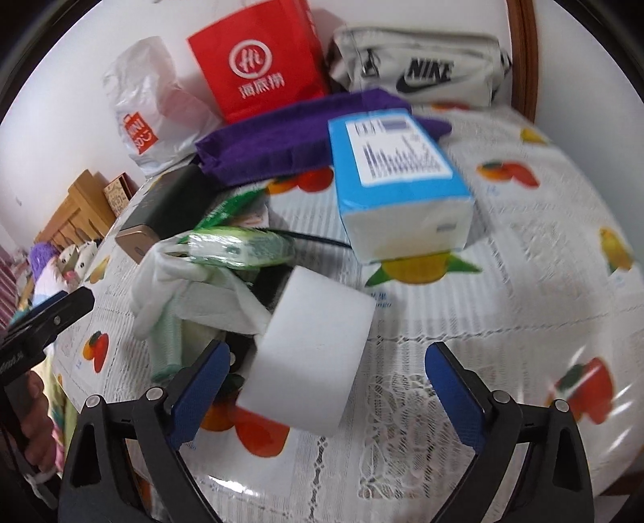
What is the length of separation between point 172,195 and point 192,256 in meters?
0.14

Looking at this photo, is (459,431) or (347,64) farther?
(347,64)

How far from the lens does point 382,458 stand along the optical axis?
0.346 feet

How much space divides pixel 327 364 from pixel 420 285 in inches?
3.44

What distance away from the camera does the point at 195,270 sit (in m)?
0.15

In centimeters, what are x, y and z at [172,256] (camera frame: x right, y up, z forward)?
(-12.5, 1.4, 17.1)

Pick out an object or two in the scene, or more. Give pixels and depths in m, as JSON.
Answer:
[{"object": "white sponge", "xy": [310, 354], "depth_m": 0.120}, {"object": "small green tissue packet", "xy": [242, 246], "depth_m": 0.139}, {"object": "blue tissue pack", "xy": [397, 177], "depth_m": 0.150}]

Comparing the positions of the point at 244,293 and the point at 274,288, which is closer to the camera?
the point at 244,293

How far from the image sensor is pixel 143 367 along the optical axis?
0.18 metres

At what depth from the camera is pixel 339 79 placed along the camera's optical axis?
37.3cm

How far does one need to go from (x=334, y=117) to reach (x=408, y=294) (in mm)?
356

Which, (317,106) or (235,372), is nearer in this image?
(235,372)

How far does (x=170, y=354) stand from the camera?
5.38 inches

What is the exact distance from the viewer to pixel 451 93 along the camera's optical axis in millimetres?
322

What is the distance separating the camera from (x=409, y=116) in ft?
0.67

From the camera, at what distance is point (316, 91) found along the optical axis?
0.38 meters

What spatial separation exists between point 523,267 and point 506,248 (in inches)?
0.86

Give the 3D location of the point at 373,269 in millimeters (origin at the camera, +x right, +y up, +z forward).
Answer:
(34, 3, 182)
